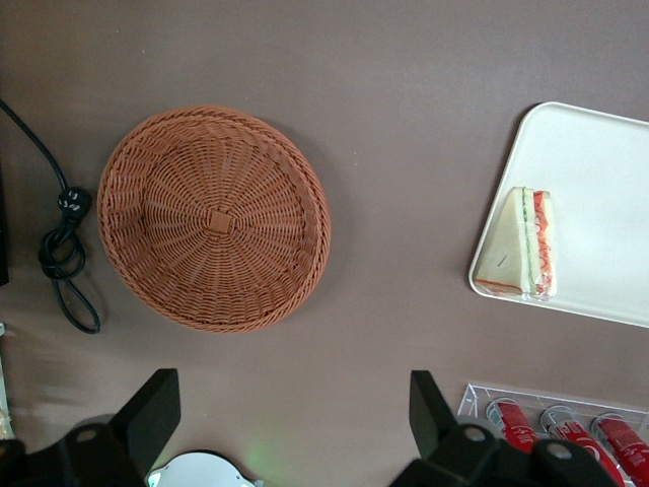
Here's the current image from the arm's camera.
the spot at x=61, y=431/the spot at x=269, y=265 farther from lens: the spot at x=61, y=431
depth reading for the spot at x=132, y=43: 47.0 cm
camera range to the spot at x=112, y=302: 59.1 cm
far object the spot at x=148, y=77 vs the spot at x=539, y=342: the spot at x=539, y=342
